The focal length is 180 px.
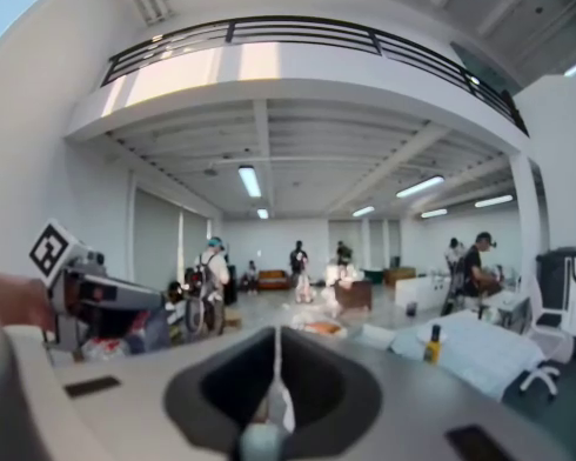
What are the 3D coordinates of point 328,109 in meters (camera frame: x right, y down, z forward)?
(0.430, -1.261, 1.656)

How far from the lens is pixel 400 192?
11.198 ft

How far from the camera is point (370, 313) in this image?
343.3 centimetres

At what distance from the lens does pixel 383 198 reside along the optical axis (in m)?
4.87

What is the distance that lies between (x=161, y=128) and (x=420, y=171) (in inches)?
167.48

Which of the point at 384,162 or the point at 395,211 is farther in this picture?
the point at 395,211

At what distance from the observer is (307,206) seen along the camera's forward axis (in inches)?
219.28

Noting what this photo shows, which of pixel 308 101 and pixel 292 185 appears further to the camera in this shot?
pixel 292 185

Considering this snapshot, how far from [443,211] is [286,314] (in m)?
5.74

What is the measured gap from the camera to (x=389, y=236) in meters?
5.69

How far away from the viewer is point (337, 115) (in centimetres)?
174.7

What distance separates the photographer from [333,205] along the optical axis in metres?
5.31

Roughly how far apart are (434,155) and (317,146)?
1.95m

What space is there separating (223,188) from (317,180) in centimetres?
209.9

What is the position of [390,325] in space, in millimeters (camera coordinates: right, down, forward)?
(1911, 1708, 2755)

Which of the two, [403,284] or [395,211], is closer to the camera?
[403,284]

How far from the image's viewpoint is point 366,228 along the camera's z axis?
225.95 inches

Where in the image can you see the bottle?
(434, 343)

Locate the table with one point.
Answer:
[484, 358]
